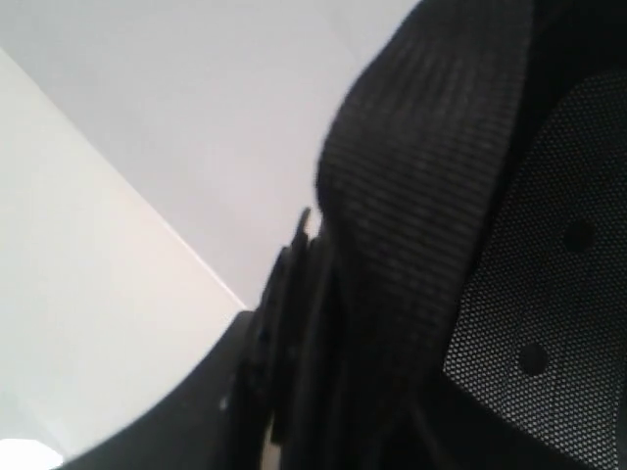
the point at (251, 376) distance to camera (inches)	3.7
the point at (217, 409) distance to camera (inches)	3.0
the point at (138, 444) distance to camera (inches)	2.6
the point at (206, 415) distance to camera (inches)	2.9
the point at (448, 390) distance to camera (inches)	3.2
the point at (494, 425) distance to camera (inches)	2.8
